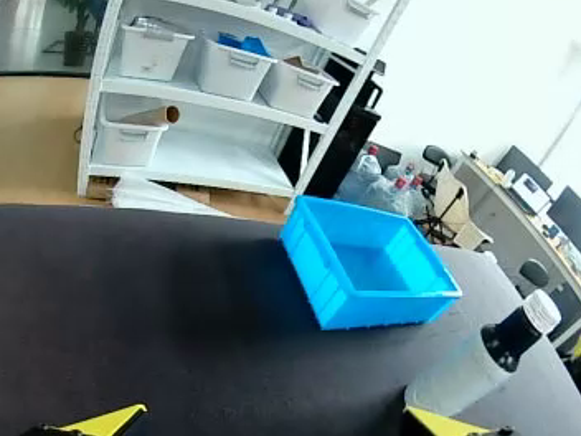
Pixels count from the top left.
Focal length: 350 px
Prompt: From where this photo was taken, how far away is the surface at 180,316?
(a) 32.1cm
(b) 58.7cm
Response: (a)

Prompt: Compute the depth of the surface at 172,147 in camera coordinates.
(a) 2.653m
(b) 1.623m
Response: (b)

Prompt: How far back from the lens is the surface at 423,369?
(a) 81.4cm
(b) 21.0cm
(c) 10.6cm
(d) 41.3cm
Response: (d)

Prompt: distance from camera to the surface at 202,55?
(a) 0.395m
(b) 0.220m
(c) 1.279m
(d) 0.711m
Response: (c)

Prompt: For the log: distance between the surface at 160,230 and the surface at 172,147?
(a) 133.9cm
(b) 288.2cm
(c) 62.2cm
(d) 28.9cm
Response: (a)

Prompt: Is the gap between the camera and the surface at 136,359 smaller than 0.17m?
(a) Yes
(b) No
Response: (b)

